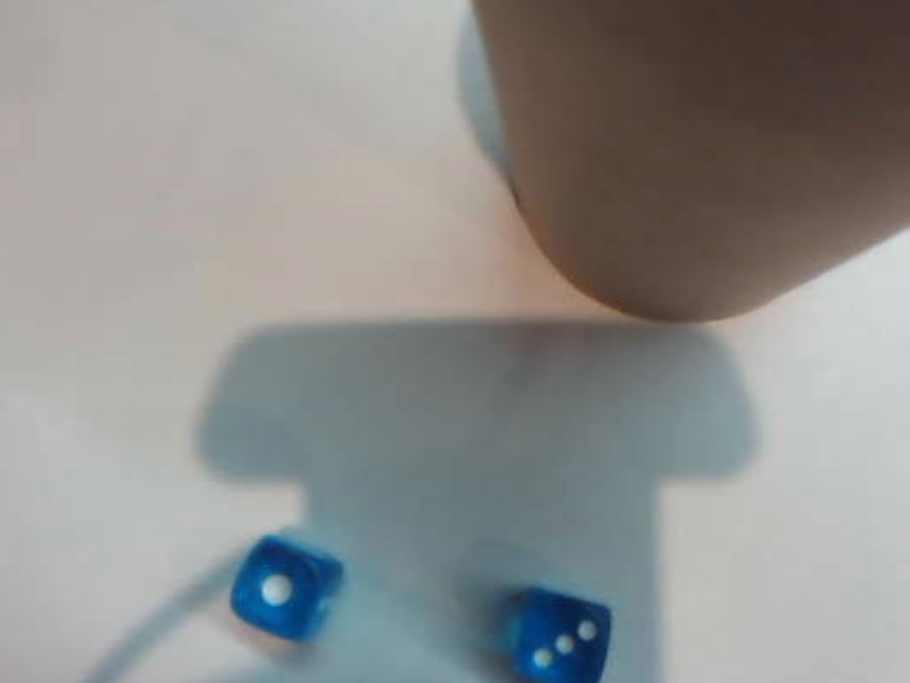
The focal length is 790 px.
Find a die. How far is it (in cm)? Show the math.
Location: (289, 579)
Edges: (241, 566), (326, 607)
Size in the image = sqrt((326 - 241)**2 + (607 - 566)**2) = 94 px
Physical size ~ 1.3 cm
Distance = focal length * physical size / size in the image = 790 * 1.3 / 94 = 10.9 cm
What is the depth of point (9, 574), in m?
0.120
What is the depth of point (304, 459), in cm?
12.2
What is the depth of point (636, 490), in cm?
12.0
